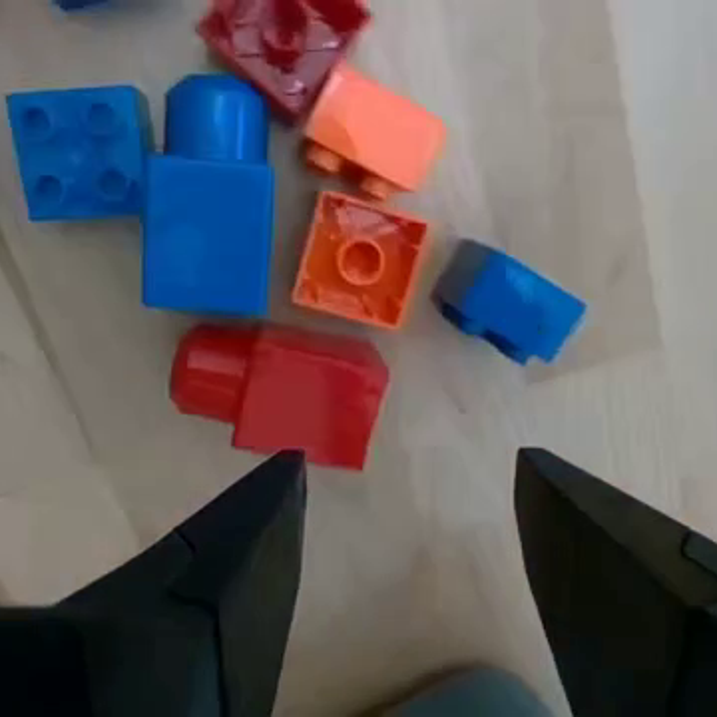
Does moving the red one-stud block at (287, 381) a short way to the right in the image take it farther from the small blue block at (82, 128)?
=> Yes
If the red one-stud block at (287, 381) were stacked directly on top of the small blue block at (82, 128), which way would the red one-stud block at (287, 381) have to shift sideways in the image: right or left?
=> Left
Treated as a south-up map, would the red one-stud block at (287, 381) lie to the north of the small blue block at (82, 128)?
=> Yes
